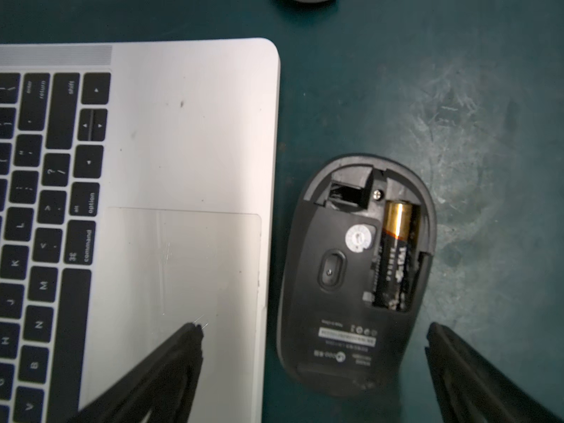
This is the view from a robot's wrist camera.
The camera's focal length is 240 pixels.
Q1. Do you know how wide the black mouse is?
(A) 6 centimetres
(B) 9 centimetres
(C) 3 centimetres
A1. (A) 6 centimetres

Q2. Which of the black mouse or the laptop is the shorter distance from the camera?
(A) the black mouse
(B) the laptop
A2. (A) the black mouse

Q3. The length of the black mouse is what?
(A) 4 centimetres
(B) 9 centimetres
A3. (B) 9 centimetres

